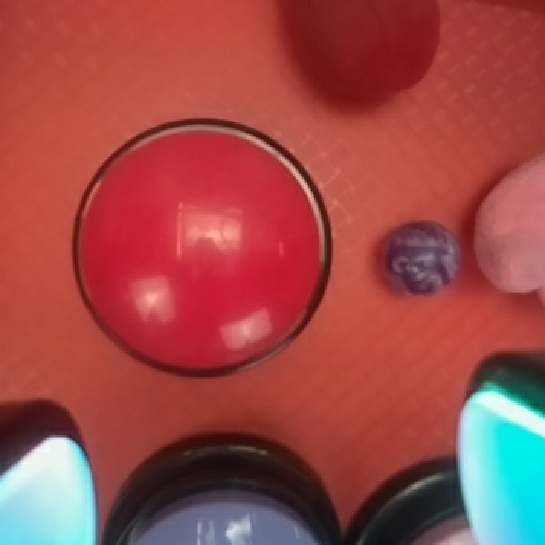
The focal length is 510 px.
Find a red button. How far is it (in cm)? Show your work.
Pixel: (203, 237)
Endpoints: (77, 248), (328, 248)
Apparent span = 328 − 77 = 251 px
Physical span ≈ 7.6 cm
Depth = focal length × physical span ÷ apparent span = 510 × 7.6 ÷ 251 = 15.4 cm
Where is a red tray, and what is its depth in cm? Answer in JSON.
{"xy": [118, 3], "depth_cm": 17.6}
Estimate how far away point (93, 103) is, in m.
0.18
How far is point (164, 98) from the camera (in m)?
0.18
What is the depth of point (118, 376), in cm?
17.9
